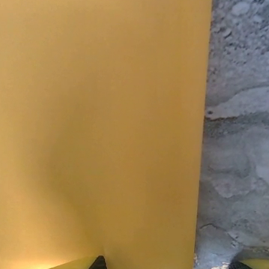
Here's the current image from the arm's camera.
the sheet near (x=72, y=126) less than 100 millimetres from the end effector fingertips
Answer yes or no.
yes
